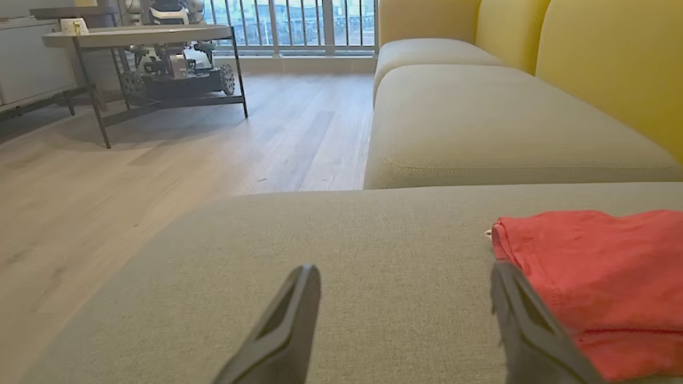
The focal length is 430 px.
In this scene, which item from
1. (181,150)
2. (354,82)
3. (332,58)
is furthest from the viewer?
(332,58)

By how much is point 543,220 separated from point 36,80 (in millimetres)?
2731

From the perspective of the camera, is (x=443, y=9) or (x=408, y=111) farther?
(x=443, y=9)

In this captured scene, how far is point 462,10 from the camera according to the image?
2.763m

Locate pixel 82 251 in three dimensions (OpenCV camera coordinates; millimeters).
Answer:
(-690, 163, 1244)

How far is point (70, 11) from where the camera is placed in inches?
105.38

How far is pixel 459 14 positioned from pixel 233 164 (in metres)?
1.816

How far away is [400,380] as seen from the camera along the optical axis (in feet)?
0.833

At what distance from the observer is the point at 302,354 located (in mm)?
84

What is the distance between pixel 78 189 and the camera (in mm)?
1656

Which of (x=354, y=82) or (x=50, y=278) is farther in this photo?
(x=354, y=82)

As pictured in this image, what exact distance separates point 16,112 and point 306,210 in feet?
9.237

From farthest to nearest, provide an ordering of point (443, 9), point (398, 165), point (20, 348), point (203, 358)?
point (443, 9) > point (20, 348) > point (398, 165) > point (203, 358)

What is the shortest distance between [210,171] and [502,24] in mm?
1511

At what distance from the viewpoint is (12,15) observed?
8.849ft

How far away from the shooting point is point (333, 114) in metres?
2.535

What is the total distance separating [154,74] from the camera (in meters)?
2.912

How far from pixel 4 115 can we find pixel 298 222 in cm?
280.8

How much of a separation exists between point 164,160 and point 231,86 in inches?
46.47

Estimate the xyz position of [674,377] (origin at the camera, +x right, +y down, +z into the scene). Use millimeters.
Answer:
(204, 113, 228)

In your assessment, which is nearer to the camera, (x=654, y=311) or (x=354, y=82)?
(x=654, y=311)

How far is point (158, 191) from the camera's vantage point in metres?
1.596

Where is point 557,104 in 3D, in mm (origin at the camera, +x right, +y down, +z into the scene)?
(532, -220, 1034)
